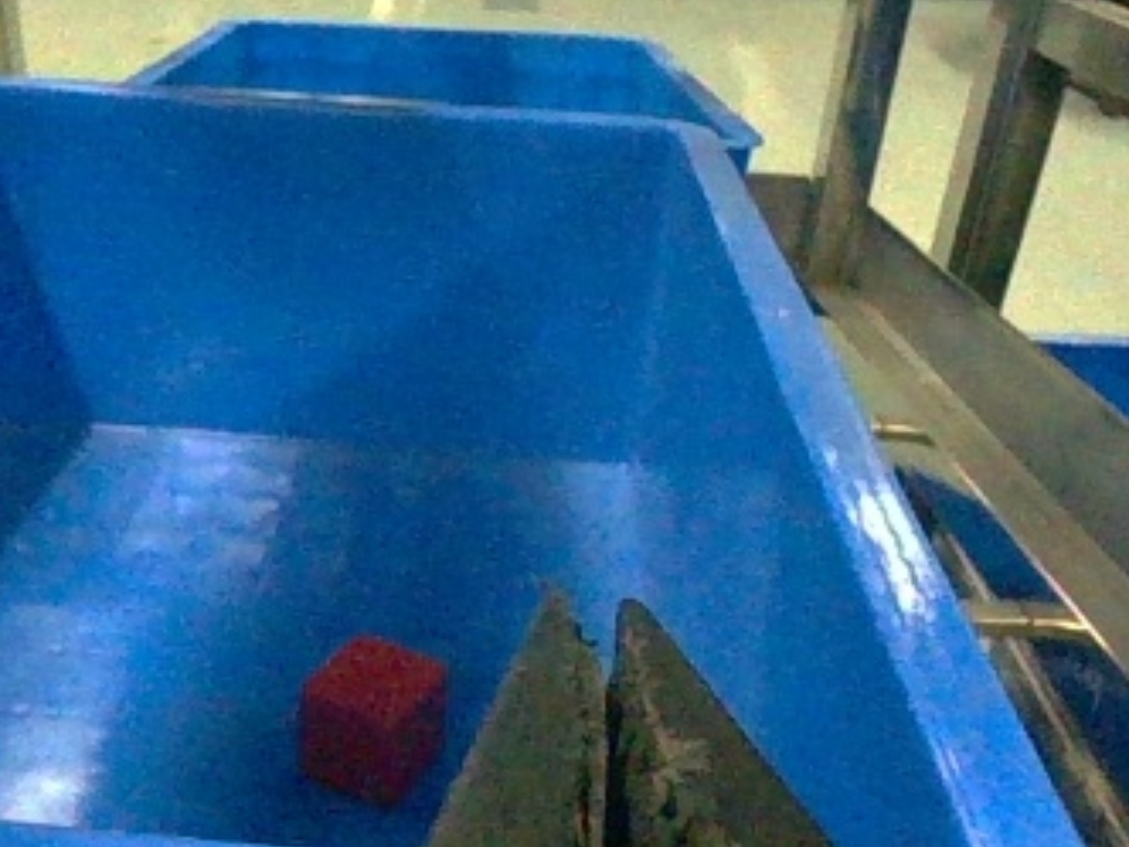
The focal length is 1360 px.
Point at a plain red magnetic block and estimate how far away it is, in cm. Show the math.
Pixel: (375, 702)
Edge pixels: (342, 792), (400, 647)
Apparent span = √((400 - 342)² + (792 - 647)²) = 156 px
True span ≈ 4.9 cm
Distance = focal length × true span / apparent span = 1360 × 4.9 / 156 = 42.7 cm
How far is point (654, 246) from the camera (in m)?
0.622
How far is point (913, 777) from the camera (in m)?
0.213
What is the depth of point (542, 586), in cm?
56.3
